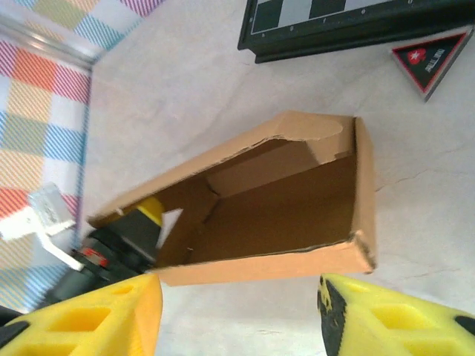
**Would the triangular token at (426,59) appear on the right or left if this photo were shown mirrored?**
Left.

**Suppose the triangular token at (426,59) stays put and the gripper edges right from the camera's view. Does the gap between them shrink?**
Yes.

